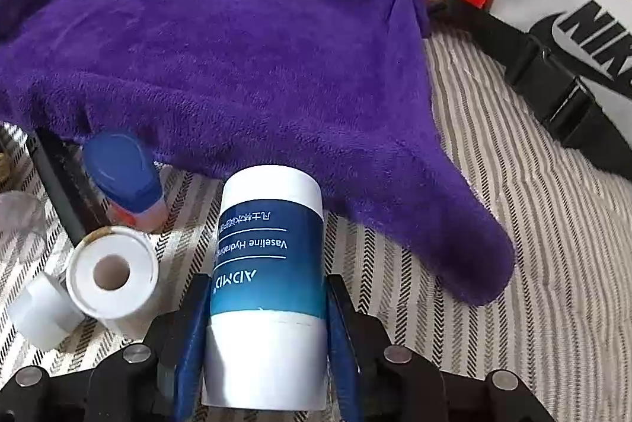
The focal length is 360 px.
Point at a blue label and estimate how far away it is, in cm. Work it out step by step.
Pixel: (267, 266)
Endpoints: (215, 256), (321, 260)
Size in pixels = √((321 - 215)² + (260 - 256)²) = 106 px
Actual size ≈ 3.0 cm
Depth = focal length × actual size / size in pixels = 360 × 3.0 / 106 = 10.2 cm
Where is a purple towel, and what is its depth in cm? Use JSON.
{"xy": [235, 57], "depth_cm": 20.2}
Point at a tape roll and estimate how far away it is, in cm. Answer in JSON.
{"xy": [112, 266], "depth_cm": 10.2}
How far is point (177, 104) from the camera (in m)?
0.13
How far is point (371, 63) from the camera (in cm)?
20.7
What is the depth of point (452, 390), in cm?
6.5
